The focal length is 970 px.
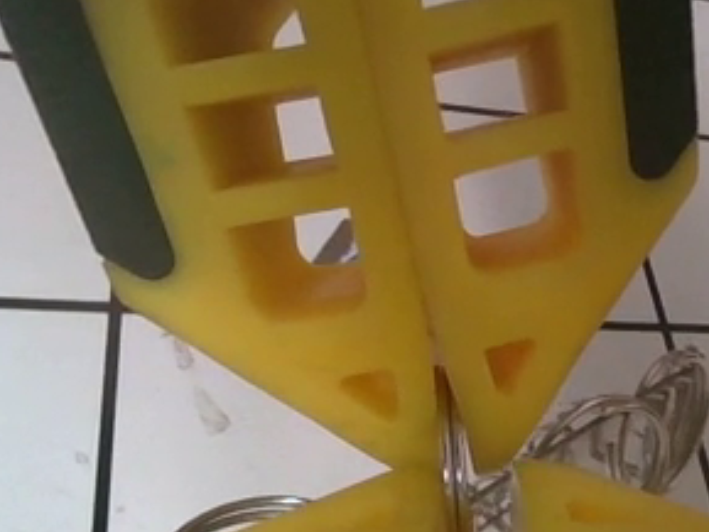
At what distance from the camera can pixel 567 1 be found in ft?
0.235

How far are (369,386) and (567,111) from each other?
3.2 centimetres

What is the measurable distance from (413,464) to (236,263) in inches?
1.00

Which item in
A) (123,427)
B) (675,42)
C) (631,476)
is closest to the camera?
(675,42)

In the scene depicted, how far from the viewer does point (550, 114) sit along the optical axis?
7.7 cm

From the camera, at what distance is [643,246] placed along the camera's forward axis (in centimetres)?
8.2

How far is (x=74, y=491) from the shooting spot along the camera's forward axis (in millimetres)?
285

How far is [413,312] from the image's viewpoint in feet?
0.279

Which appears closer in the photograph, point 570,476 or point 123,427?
point 570,476

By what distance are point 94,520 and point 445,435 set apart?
0.694 ft

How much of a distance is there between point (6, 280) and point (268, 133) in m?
0.246

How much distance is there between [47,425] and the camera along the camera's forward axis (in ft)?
0.958

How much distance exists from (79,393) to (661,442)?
19.1 cm

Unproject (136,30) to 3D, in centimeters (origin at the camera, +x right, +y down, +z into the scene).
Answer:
(-1.6, -1.8, 7.3)

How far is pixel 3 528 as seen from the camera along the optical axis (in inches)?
10.84

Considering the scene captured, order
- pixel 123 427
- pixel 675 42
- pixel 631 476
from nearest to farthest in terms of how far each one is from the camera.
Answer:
1. pixel 675 42
2. pixel 123 427
3. pixel 631 476

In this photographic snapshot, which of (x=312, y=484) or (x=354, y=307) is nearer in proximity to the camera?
(x=354, y=307)

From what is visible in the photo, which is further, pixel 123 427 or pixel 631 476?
pixel 631 476

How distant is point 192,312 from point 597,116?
0.038 meters

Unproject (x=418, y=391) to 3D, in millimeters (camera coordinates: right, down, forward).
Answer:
(6, 11, 89)

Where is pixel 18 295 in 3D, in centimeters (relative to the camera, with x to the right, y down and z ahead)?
(-10.1, 0.8, 31.0)

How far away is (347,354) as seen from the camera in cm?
8.7

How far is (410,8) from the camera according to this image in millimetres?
72
